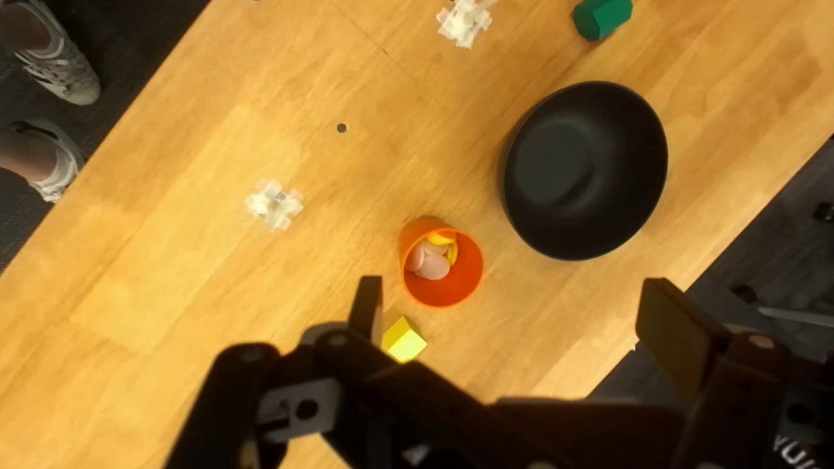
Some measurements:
Width-wise, the black bowl @ [586, 176] comes in at 17.0 cm.
The vector from the yellow block @ [404, 340] to the black bowl @ [586, 176] has a length of 26.5 cm.
